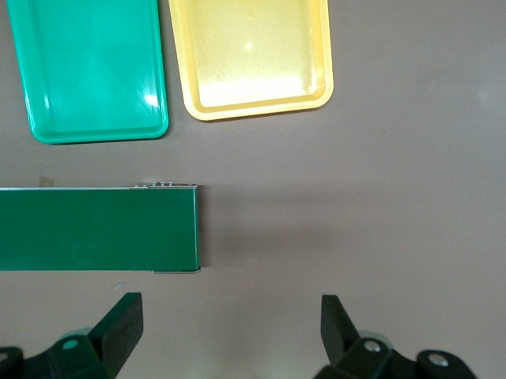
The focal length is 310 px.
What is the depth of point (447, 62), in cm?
55.1
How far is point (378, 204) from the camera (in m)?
0.60
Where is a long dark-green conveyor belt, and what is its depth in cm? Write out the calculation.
Location: (96, 229)
Endpoints: (100, 188), (100, 270)
Apparent size = 270 - 188 = 82 px
Actual size ≈ 15.0 cm
Depth = focal length * actual size / apparent size = 310 * 15.0 / 82 = 56.7 cm
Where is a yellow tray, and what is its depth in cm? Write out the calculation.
Location: (249, 55)
Endpoints: (177, 61), (330, 50)
Apparent size = sqrt((330 - 177)^2 + (61 - 50)^2) = 153 px
Actual size ≈ 26.7 cm
Depth = focal length * actual size / apparent size = 310 * 26.7 / 153 = 54.1 cm
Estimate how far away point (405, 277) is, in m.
0.62
